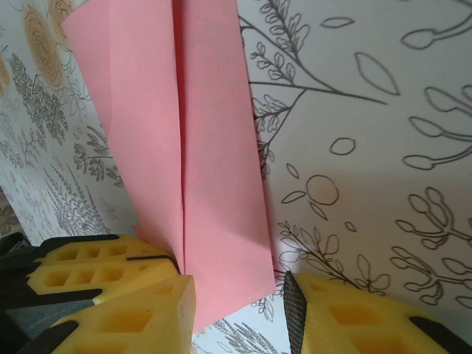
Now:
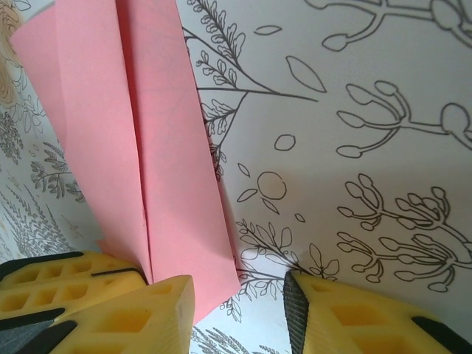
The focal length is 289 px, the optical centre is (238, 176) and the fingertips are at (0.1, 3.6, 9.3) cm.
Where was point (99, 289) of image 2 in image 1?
[133, 274]
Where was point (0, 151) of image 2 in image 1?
[47, 131]
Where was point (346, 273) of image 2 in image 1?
[398, 290]
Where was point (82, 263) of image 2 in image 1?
[118, 247]
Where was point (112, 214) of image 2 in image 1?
[150, 201]
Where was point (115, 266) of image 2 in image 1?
[149, 252]
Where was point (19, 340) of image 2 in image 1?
[59, 315]
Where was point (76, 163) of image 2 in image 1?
[117, 148]
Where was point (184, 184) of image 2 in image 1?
[226, 179]
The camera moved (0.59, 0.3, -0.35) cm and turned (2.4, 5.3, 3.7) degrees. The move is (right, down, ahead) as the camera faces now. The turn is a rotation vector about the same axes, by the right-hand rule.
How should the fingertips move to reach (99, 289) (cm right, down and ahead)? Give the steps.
Same point in image 1: (133, 274)
Lens distortion: small, but the parallax is too slight for a reliable depth
Estimated depth ~ 13.0 cm
Right of the camera = (x - centre x) * depth / focal length = (99 - 238) * 13.0 / 289 = -6.3 cm
Down from the camera = (y - centre y) * depth / focal length = (289 - 176) * 13.0 / 289 = 5.1 cm
Offset = (right, down, depth) - fingertips = (-6.3, 5.1, 13.0) - (0.1, 3.6, 9.3) = (-6.4, 1.5, 3.7) cm
Between the fingers? no
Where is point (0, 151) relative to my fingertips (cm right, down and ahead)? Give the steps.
Same point in image 1: (47, 131)
Lens distortion: small
With the camera's turn undone = (47, 131) rotated by (-2.4, -5.3, -3.7) degrees = (5, 155)
Shift in x = 5 - 0 = 5 px, too small to triangulate
Estimated depth ~ 20.5 cm
Right of the camera ~ -17.1 cm
Down from the camera ~ -1.8 cm
Offset = (right, down, depth) - fingertips = (-17.1, -1.8, 20.5) - (0.1, 3.6, 9.3) = (-17.2, -5.4, 11.2) cm
Between the fingers? no
